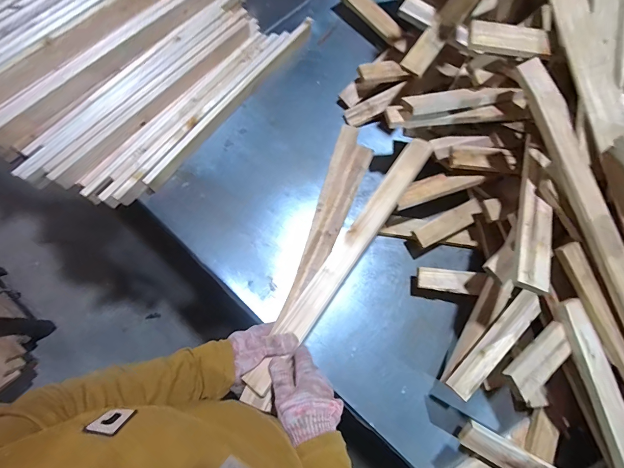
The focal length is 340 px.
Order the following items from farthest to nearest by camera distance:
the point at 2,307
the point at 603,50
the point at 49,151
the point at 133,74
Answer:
the point at 2,307 → the point at 133,74 → the point at 49,151 → the point at 603,50

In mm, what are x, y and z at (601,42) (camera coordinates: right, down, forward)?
(434, -286, 501)

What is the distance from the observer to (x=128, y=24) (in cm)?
63.1

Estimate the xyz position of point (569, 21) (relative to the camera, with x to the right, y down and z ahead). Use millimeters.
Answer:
(381, -315, 496)

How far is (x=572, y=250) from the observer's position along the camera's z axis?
0.48m

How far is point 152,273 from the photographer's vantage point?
53.51 inches

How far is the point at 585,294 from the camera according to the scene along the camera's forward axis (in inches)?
18.23

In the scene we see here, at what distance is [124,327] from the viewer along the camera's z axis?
1251 millimetres

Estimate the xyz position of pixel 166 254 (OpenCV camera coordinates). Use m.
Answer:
(-0.596, 0.085, 1.376)

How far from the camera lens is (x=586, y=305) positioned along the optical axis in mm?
464

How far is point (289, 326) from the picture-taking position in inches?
19.46

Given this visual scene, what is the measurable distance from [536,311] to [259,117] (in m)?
0.63

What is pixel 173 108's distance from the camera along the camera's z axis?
65.8 cm

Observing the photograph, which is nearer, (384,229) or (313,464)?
(313,464)

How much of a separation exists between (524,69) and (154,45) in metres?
0.66

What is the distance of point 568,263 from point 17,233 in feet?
5.76

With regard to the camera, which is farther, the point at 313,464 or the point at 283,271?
the point at 283,271

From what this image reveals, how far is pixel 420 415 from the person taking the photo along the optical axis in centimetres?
57.4

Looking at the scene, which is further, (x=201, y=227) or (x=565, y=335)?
(x=201, y=227)

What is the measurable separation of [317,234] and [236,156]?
259 millimetres

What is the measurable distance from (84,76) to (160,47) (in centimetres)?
15.1

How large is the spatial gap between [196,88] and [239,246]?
0.33m

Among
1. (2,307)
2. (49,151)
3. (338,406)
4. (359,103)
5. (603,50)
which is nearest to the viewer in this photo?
(338,406)
